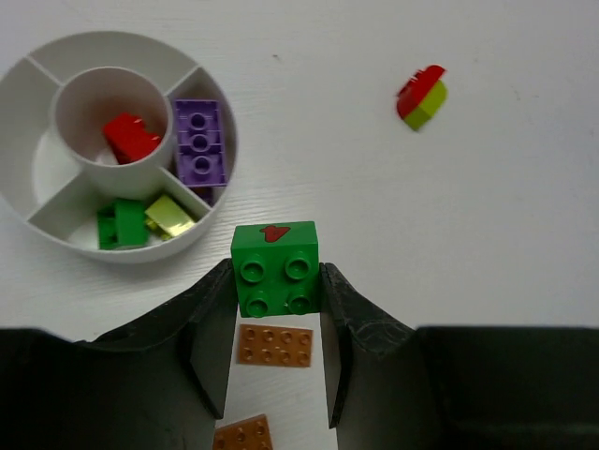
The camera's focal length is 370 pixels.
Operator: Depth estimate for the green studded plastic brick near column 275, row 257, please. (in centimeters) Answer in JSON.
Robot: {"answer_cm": 13.3}
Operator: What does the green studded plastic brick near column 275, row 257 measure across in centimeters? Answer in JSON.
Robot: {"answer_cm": 3.1}
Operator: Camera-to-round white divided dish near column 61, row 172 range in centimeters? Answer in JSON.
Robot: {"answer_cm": 28.2}
